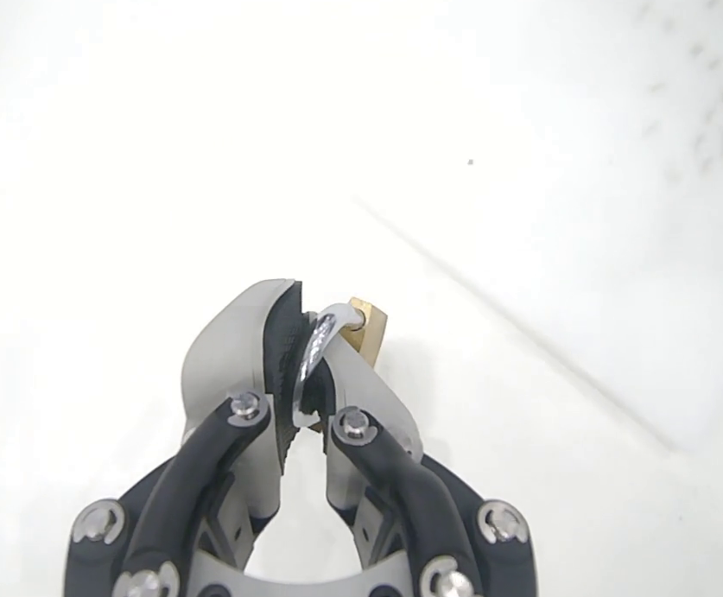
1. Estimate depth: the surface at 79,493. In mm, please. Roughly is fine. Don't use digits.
one hundred fifty-eight millimetres
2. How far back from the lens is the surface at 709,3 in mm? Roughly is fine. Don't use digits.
two hundred eight millimetres
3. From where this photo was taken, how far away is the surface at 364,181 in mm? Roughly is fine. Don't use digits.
one hundred eighty-five millimetres
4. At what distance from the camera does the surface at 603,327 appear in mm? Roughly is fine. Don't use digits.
one hundred eighty-three millimetres
